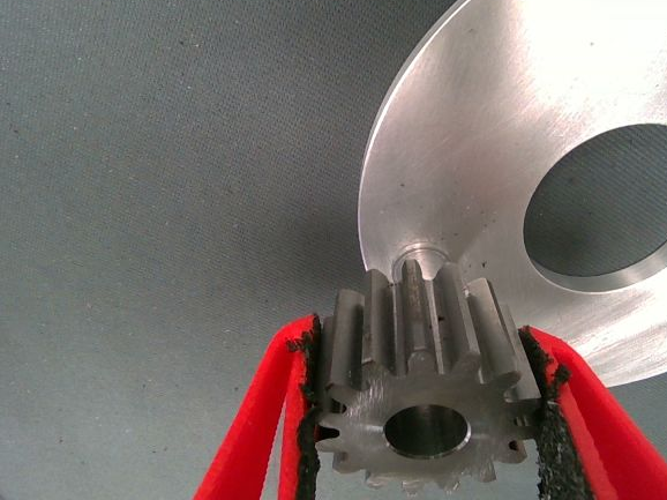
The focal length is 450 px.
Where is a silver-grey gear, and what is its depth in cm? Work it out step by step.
Position in the image: (429, 395)
Endpoints: (317, 378), (532, 374)
Apparent span = √((532 − 317)² + (378 − 374)²) = 215 px
Real span ≈ 3.8 cm
Distance = focal length × real span ÷ apparent span = 450 × 3.8 ÷ 215 = 8.0 cm
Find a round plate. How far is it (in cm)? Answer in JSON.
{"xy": [581, 43], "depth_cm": 9.4}
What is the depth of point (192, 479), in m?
0.183
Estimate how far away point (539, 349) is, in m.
0.081
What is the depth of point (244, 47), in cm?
9.9
